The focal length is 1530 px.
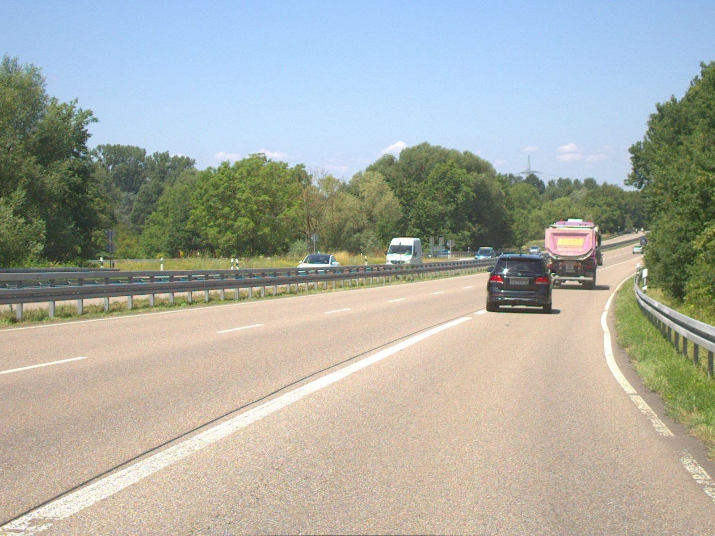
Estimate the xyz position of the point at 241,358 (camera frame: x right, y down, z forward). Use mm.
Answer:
(-1611, 1242, 21275)

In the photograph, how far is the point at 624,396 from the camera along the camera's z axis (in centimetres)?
1726

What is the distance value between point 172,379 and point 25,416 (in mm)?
4204

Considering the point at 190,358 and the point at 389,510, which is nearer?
the point at 389,510

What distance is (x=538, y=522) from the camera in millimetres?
8760

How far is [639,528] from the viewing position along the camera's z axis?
869 cm

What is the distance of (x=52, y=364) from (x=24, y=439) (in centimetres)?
760

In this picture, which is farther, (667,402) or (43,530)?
(667,402)

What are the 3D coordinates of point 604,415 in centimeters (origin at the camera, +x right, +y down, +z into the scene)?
(242, 143, 1500)

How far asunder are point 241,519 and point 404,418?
18.5 ft

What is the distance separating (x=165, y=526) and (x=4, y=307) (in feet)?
86.5

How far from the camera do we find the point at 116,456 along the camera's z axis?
35.9 ft

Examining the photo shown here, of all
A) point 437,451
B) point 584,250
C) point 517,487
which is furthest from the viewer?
point 584,250

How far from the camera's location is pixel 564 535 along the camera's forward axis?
8.32 m

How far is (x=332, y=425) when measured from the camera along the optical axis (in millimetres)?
13313

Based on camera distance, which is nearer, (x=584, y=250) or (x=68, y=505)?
(x=68, y=505)

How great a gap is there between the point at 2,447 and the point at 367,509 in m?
3.39

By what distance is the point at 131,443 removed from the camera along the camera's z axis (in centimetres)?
1163

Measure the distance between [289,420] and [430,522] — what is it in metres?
5.06

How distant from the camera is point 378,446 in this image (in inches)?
469

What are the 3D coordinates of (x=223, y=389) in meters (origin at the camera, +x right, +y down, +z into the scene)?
(-1.44, 1.30, 16.45)

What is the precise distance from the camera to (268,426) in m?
13.1

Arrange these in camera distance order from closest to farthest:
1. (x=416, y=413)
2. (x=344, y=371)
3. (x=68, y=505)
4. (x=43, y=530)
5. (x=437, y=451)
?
1. (x=43, y=530)
2. (x=68, y=505)
3. (x=437, y=451)
4. (x=416, y=413)
5. (x=344, y=371)
